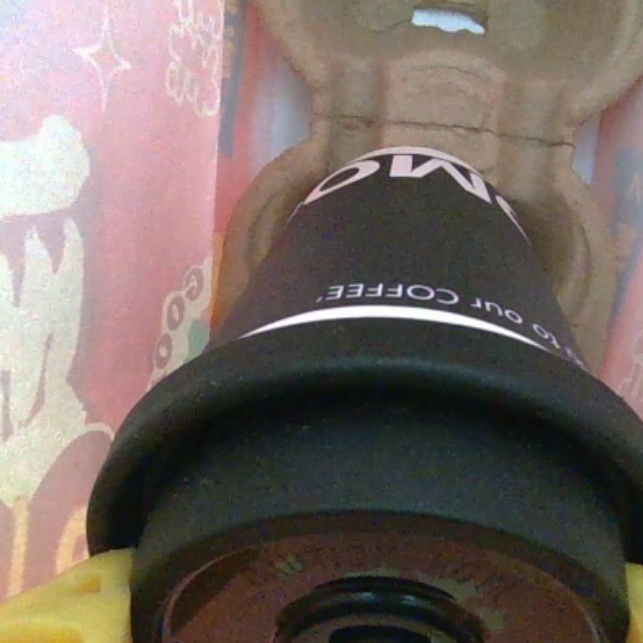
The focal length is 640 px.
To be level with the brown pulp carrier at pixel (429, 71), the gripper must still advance 0.126 m.
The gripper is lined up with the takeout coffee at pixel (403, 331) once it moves 0.001 m to the right and 0.041 m up.
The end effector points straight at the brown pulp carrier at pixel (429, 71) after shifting 0.010 m to the right and 0.067 m up.
